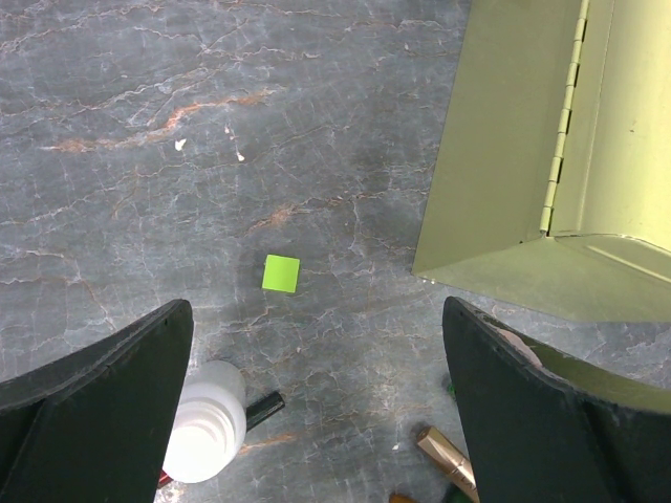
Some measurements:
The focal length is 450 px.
the small green cube at pixel (281, 272) vs the white bottle at pixel (206, 434) depth delta ... 13.9 cm.
distance camera to the spot at pixel (412, 115) ... 39.2 cm.
depth margin the spot at pixel (88, 261) over the spot at pixel (536, 33) ... 5.6 cm.
extra depth of the olive-green box at pixel (604, 146) over the spot at pixel (489, 460) ... 8.3 cm.
the spot at pixel (631, 83) camera distance ... 19.3 cm.
the spot at pixel (225, 303) camera distance ... 34.0 cm.
depth of the spot at pixel (296, 344) ... 34.6 cm.
